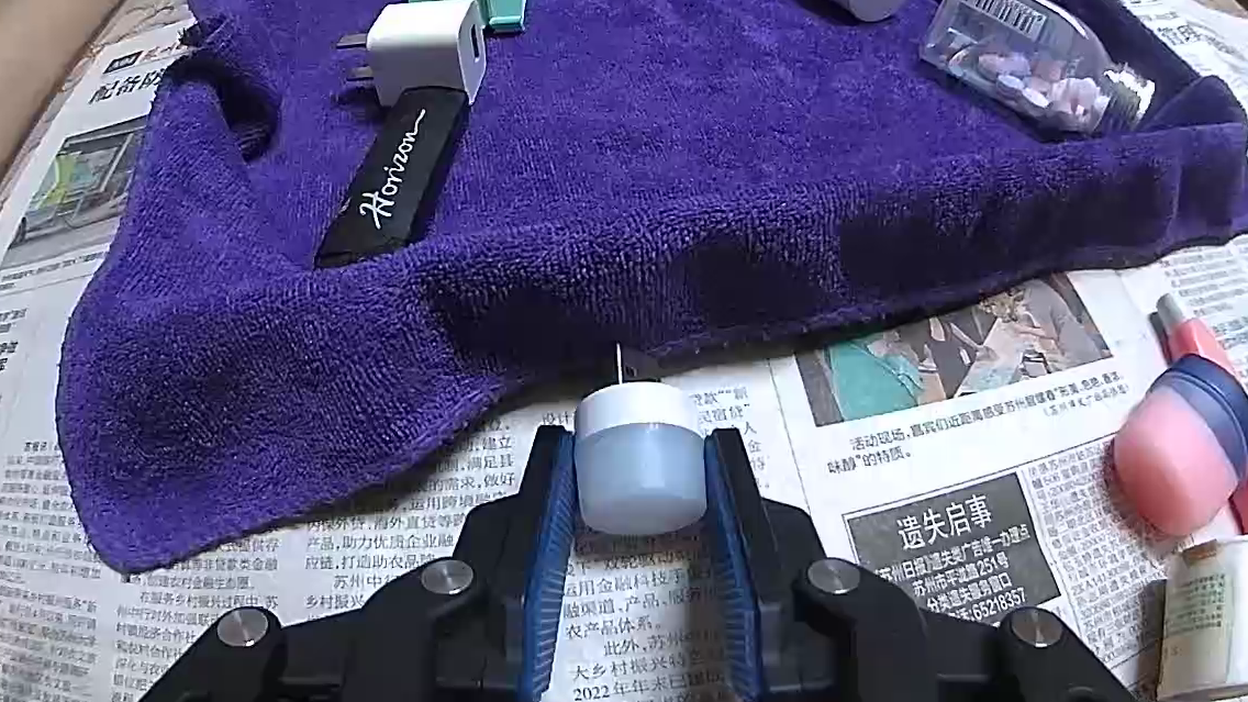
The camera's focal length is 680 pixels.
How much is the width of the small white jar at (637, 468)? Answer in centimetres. Approx. 2.2cm
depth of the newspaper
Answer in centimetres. Approx. 11.7cm
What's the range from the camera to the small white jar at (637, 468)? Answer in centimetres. Approx. 10.7cm
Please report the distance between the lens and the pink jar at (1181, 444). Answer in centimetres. Approx. 11.0cm
